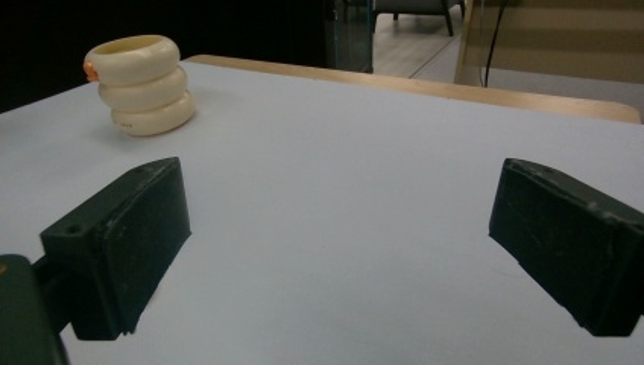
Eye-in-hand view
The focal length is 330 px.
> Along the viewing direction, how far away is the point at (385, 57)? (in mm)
2769 mm
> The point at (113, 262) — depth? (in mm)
64 mm
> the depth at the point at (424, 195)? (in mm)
273 mm
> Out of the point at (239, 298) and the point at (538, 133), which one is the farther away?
the point at (538, 133)
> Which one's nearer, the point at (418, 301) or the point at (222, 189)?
the point at (418, 301)
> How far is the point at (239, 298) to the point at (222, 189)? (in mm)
125 mm
